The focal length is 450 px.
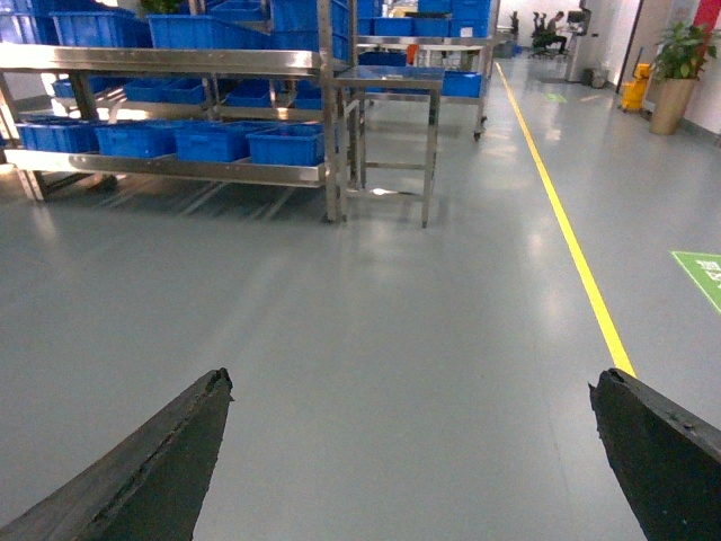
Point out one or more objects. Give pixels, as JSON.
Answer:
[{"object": "potted plant", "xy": [684, 56]}]

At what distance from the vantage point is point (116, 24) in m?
2.18

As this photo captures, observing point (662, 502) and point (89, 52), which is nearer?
point (662, 502)

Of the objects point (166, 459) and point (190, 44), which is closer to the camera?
point (166, 459)

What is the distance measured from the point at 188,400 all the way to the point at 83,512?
26 mm

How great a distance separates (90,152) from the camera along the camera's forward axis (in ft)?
8.58

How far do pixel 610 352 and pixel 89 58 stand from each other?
273.9 cm

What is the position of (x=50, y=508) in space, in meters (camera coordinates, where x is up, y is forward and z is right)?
(-0.031, 0.062, -0.044)

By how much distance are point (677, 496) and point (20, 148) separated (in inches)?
135.14

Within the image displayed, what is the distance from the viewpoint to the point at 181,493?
8.0 cm

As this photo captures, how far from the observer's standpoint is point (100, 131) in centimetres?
247.5

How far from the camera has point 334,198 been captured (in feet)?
8.43

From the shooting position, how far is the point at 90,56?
225.4 centimetres

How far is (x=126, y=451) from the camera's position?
7.3 cm

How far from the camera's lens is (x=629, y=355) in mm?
1638

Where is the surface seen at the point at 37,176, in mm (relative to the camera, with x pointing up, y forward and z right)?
(664, 2851, -2089)

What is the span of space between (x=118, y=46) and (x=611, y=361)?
2.63 m
